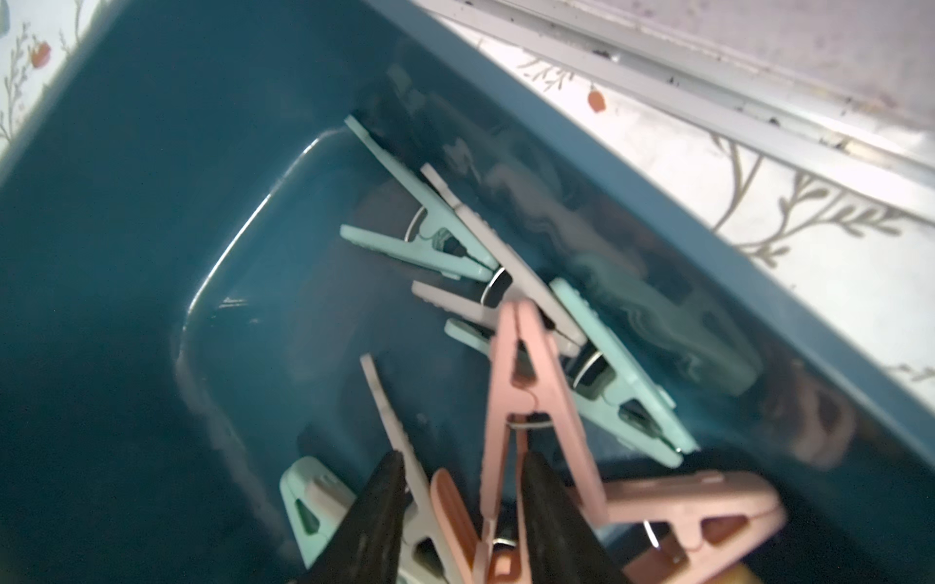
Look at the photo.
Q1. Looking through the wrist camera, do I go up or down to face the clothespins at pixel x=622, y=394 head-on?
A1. up

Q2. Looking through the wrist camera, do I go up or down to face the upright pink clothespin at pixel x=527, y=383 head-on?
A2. up

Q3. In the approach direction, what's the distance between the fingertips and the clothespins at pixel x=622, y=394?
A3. 1.0 cm

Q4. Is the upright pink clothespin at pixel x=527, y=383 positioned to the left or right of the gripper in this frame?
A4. right

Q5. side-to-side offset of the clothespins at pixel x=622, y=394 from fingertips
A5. 4.6 cm right

